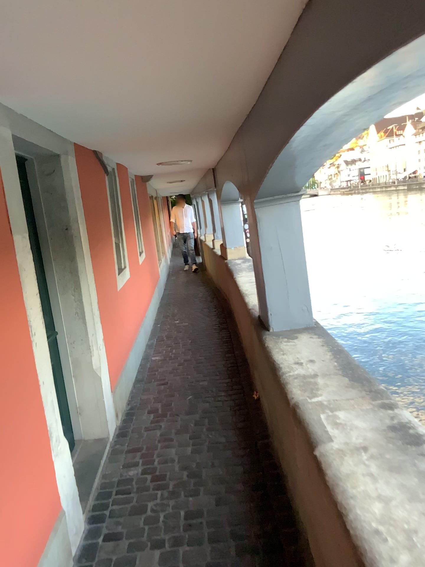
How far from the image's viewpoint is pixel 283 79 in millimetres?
1532

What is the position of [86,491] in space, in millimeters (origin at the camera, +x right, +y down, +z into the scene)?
(-682, 1167, 2559)

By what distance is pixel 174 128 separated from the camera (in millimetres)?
2855

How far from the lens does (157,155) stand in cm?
420

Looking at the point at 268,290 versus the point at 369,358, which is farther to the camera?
the point at 268,290

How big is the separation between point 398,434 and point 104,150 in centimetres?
290

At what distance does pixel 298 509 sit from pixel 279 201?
1726 millimetres

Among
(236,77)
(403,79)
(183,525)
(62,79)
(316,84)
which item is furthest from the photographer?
(183,525)

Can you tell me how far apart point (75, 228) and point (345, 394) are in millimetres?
1943

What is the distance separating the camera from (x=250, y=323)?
3.67m

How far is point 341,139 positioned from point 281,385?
45.3 inches

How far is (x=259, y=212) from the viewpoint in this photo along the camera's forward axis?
9.98 feet

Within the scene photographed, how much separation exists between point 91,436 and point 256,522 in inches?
54.1

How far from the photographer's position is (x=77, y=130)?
2646mm

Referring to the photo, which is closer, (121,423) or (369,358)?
(369,358)

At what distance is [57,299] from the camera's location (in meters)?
2.98

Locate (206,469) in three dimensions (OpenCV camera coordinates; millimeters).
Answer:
(-32, 1103, 2697)

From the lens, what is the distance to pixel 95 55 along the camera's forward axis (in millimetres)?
1408

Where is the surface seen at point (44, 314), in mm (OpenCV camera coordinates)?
(-781, 174, 2193)

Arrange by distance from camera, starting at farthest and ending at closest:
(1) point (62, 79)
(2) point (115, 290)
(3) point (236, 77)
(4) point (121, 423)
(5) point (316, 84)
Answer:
1. (2) point (115, 290)
2. (4) point (121, 423)
3. (3) point (236, 77)
4. (1) point (62, 79)
5. (5) point (316, 84)

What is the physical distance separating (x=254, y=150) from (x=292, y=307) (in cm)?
105

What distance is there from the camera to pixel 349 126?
1566 millimetres

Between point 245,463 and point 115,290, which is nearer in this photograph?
point 245,463
